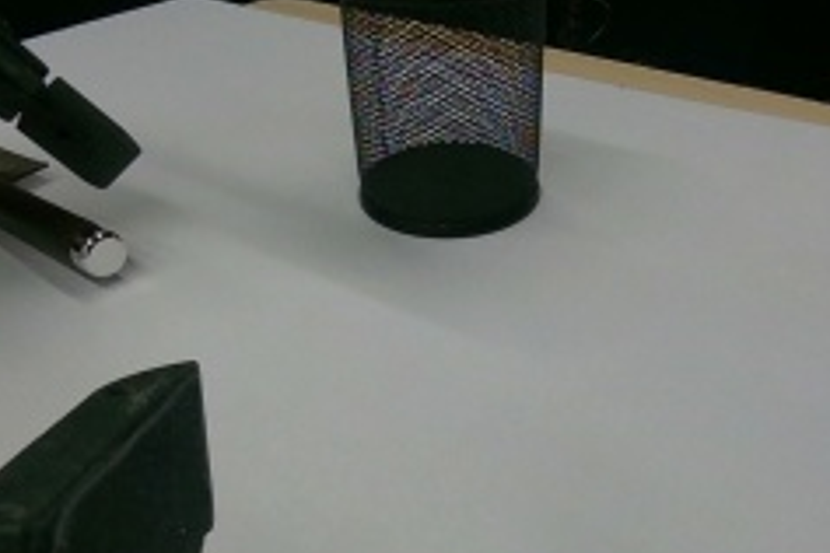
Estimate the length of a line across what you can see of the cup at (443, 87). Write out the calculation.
Actual size ≈ 7.7 cm
Edge pixels: (348, 87), (541, 87)
Apparent size = 541 - 348 = 193 px
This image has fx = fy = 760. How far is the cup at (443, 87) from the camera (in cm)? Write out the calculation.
Distance = focal length · actual size / apparent size = 760 · 7.7 / 193 = 30.3 cm
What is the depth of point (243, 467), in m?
0.225
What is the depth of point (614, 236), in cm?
32.2
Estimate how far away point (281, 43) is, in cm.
53.2
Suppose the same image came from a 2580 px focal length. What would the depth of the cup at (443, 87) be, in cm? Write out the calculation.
Distance = focal length · actual size / apparent size = 2580 · 7.7 / 193 = 102.9 cm
